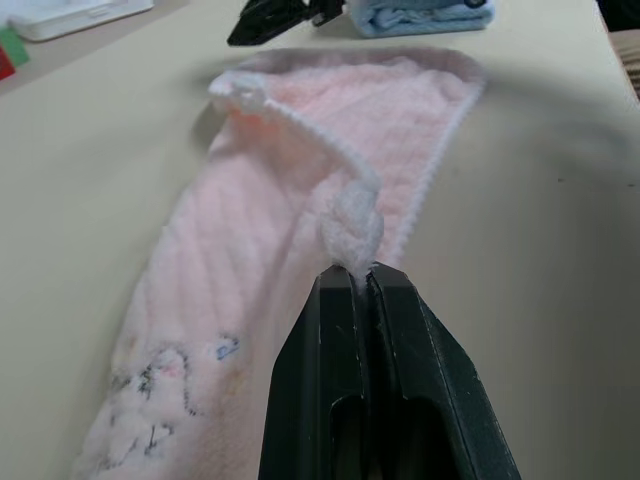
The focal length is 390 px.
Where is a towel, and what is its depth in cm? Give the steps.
Pixel: (376, 17)
Edges: (351, 18), (492, 18)
Apparent span = 492 - 351 = 141 px
Physical span ~ 16.0 cm
Distance = focal length * physical span / apparent span = 390 * 16.0 / 141 = 44.3 cm
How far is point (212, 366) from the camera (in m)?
0.15
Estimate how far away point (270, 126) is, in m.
0.25
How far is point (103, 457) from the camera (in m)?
0.12
